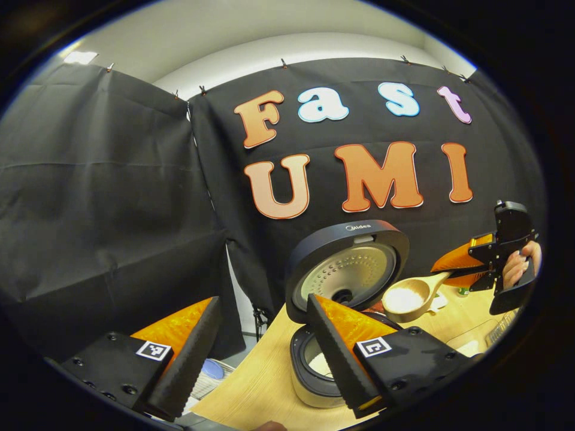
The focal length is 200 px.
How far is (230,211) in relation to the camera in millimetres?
1011

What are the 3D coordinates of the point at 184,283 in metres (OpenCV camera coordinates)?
(-0.423, 0.329, 0.672)

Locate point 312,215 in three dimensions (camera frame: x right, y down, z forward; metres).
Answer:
(0.116, -0.002, 0.863)

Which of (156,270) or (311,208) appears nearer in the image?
(156,270)

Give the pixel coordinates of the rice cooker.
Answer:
(314,373)

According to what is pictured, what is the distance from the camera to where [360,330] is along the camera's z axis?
8.3 centimetres

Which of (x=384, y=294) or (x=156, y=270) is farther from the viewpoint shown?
(x=156, y=270)

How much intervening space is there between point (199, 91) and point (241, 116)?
0.49 meters

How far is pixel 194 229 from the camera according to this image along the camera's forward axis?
0.82m

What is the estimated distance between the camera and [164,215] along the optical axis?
2.161ft

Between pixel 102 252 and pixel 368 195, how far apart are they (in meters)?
0.99

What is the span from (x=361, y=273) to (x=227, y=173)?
2.925 feet

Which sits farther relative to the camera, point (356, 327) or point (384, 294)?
point (384, 294)

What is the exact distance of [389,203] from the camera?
0.72 m

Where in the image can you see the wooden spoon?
(407, 297)

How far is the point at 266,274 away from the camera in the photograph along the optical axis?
1108mm

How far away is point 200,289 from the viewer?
0.77m

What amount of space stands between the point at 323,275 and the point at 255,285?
0.91m

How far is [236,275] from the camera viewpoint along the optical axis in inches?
42.69
